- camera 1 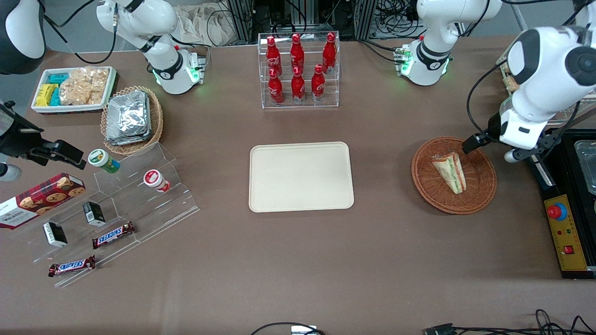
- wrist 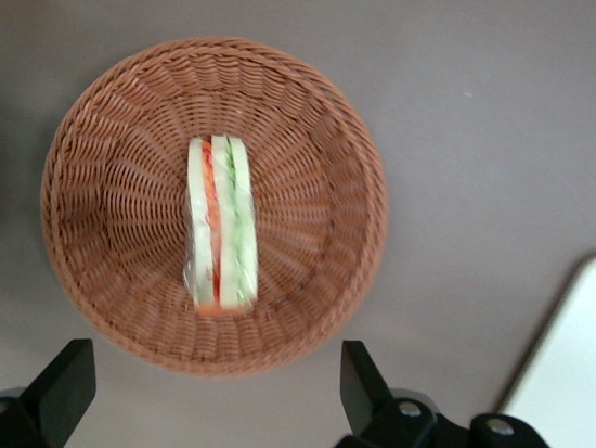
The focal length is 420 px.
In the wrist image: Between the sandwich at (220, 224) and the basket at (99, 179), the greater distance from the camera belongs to the basket.
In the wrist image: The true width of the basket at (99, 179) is 291 millimeters.
